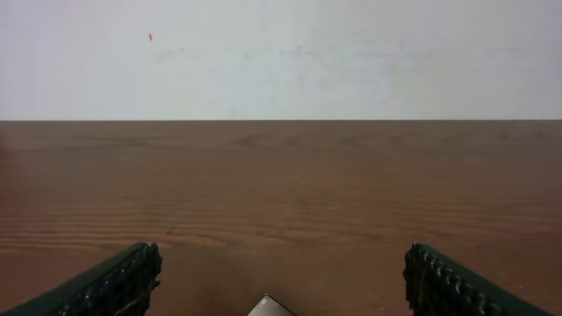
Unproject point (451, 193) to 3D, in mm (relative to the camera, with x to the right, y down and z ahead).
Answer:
(244, 51, 411)

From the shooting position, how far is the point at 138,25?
0.510m

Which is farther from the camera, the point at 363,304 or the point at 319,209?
the point at 319,209

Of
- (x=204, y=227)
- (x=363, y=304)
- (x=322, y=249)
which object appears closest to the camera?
(x=363, y=304)

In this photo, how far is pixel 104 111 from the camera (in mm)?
581

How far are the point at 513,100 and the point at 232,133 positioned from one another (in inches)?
25.16

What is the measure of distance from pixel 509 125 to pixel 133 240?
77.7cm

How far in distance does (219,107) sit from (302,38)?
0.706ft

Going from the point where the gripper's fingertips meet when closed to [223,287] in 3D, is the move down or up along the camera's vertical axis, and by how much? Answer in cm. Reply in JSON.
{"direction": "down", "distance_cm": 8.9}

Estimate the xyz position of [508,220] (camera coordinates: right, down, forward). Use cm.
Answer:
(28.9, 8.0, 36.2)

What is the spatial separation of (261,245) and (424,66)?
0.506 meters

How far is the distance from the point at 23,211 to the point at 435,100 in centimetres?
74.2

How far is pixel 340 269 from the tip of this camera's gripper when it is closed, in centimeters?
22.1

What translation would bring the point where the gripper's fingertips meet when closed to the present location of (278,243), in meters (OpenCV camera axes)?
(-0.004, 0.062, 0.225)

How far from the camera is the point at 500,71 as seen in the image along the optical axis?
609 mm

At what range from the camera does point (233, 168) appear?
45.0 centimetres

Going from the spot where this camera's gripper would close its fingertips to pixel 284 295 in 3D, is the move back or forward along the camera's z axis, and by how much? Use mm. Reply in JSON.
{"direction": "forward", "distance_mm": 170}

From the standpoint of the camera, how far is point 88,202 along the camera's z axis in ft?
1.209

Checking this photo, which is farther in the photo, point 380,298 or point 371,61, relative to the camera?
point 371,61

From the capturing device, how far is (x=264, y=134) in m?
0.556

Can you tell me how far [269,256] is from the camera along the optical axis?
0.304 meters

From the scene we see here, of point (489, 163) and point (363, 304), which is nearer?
point (363, 304)

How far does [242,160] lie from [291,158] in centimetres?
8.2

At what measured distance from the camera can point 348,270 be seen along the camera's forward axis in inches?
11.47

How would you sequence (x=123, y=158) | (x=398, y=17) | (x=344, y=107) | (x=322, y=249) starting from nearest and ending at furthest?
1. (x=322, y=249)
2. (x=123, y=158)
3. (x=398, y=17)
4. (x=344, y=107)

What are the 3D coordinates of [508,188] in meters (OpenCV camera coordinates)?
(0.340, 0.045, 0.427)

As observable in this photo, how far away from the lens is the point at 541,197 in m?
0.407
